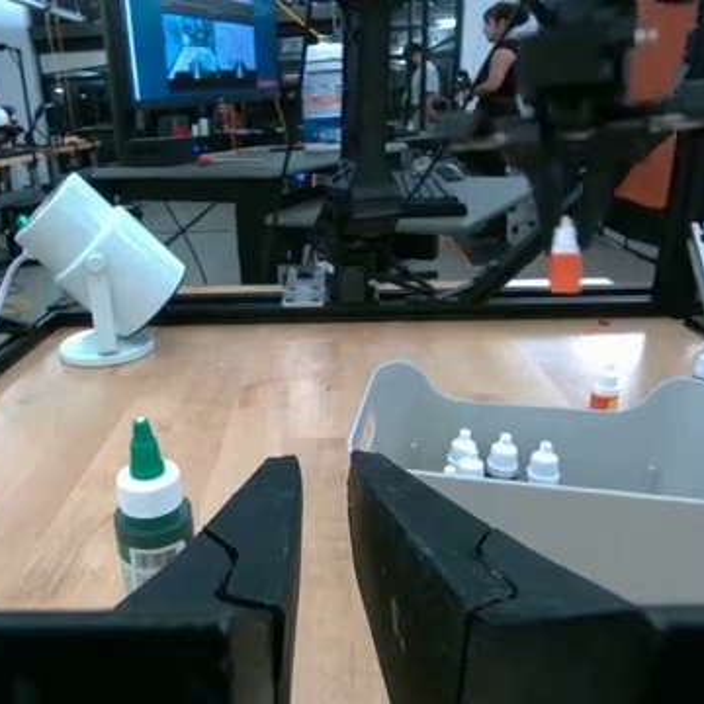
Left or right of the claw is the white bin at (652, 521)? That's right.
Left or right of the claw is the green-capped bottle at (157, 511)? That's left.
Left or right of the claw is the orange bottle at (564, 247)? That's right.
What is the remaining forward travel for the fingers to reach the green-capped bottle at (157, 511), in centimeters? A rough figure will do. 13 cm forward.
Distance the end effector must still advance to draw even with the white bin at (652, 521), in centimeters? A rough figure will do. Estimated 13 cm.
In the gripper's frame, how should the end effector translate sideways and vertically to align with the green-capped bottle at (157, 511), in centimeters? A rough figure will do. You'd move 5 cm left and 10 cm down.
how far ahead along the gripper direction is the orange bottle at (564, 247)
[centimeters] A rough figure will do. Close to 32 cm.
